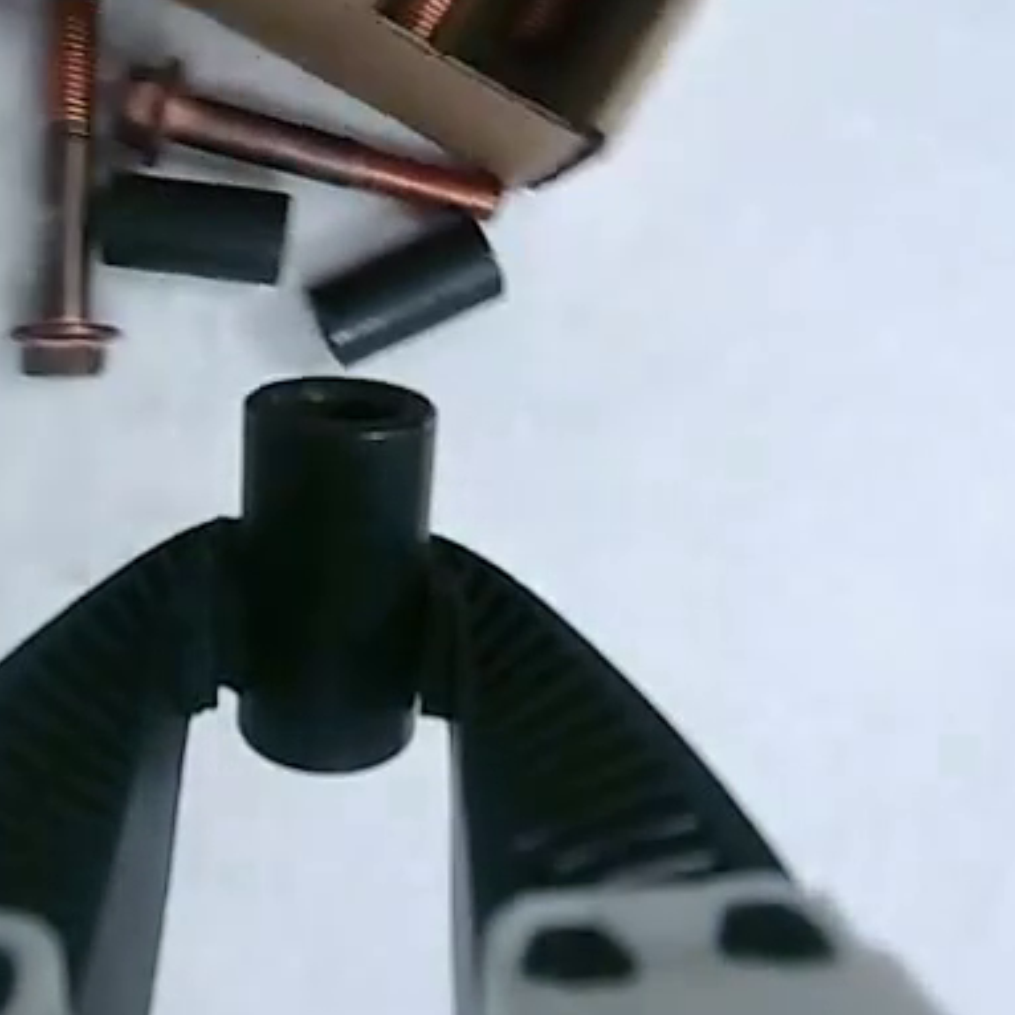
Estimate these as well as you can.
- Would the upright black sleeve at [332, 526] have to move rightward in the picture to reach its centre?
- yes
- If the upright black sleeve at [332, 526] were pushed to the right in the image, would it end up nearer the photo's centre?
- yes
